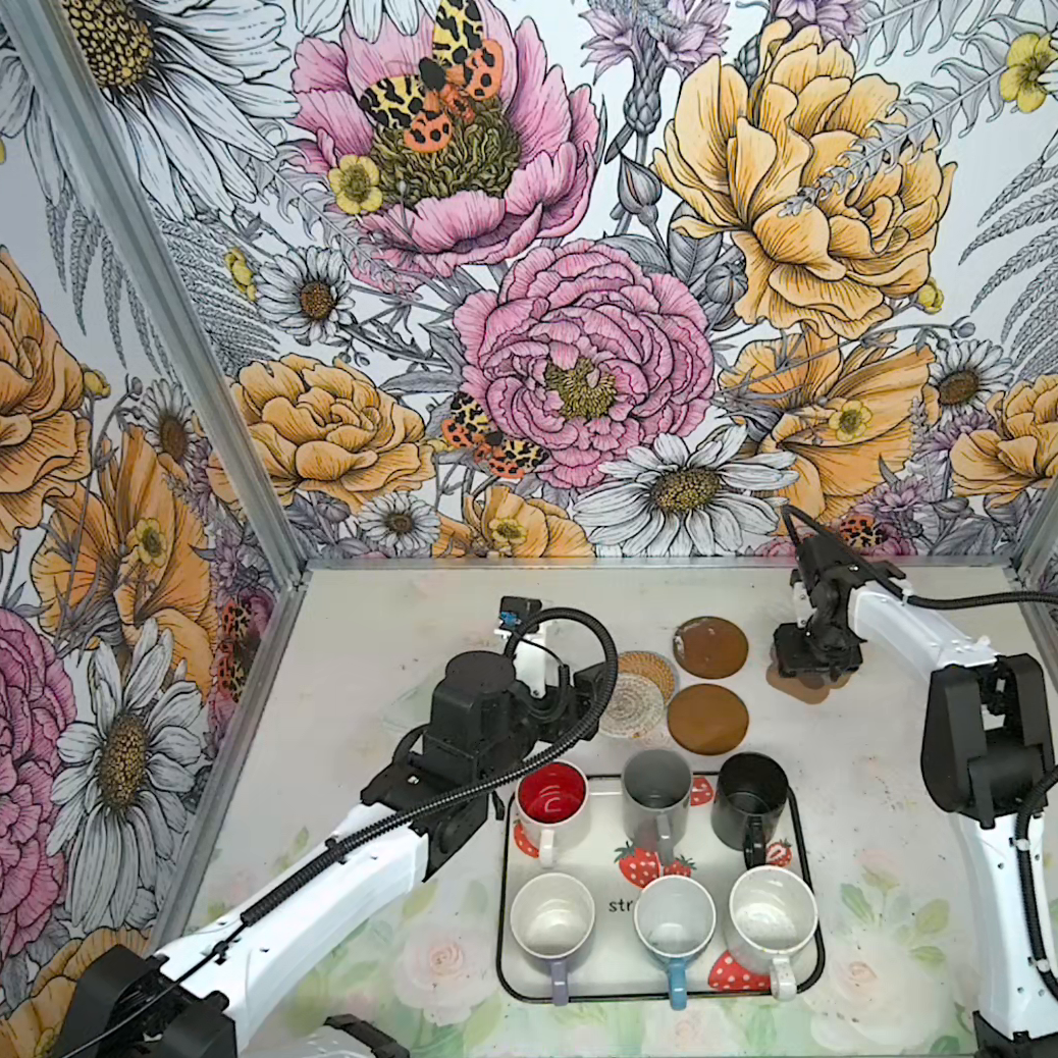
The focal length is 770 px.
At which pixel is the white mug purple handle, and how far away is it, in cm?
(552, 915), 86.6 cm
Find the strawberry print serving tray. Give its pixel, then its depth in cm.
(612, 919), 87.8 cm
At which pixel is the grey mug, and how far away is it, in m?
(655, 787), 0.910 m
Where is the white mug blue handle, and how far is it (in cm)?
(676, 921), 86.5 cm
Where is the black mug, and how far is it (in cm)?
(750, 796), 94.8 cm
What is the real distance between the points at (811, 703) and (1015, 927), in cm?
45.6
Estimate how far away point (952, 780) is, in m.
0.656
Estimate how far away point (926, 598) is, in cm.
75.9
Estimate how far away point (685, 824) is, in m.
0.951
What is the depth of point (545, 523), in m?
1.232
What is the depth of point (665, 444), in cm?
112.1
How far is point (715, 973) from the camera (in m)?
0.838
